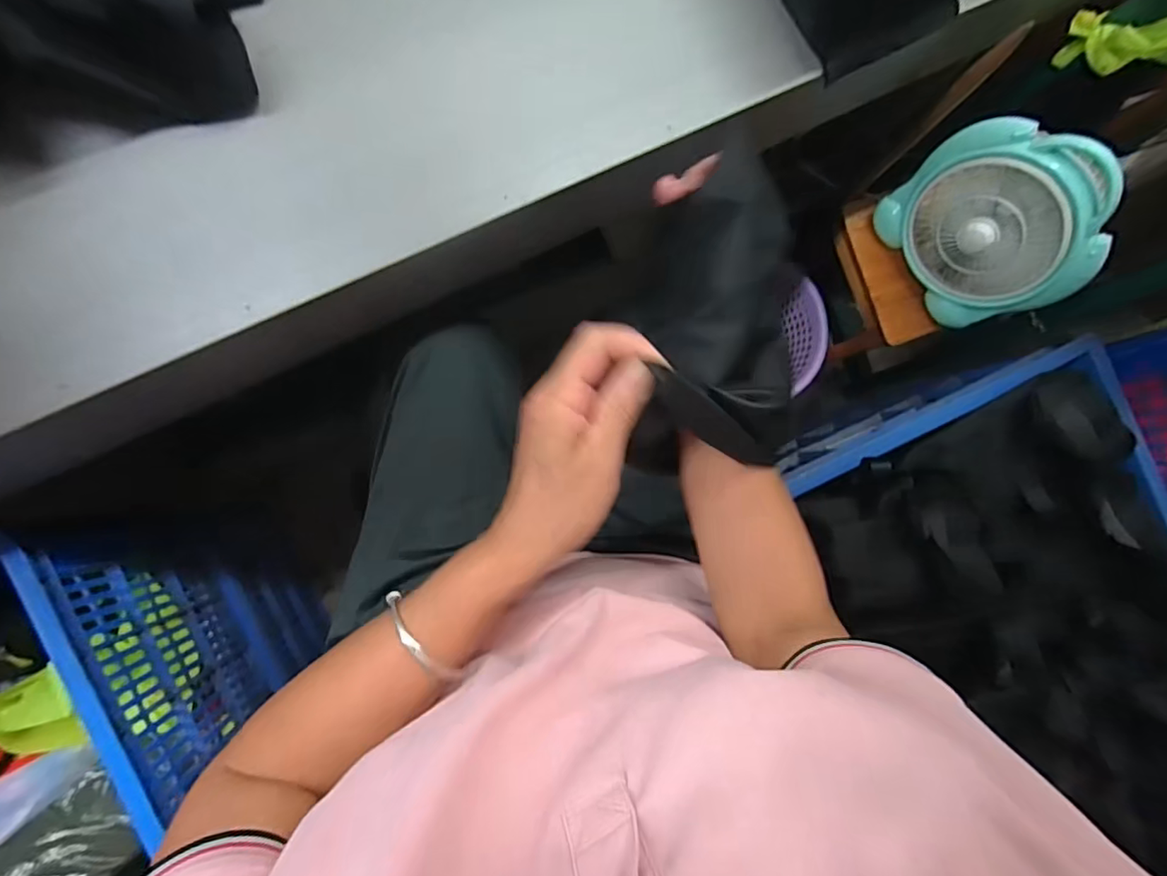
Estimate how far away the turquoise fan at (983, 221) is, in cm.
71.5
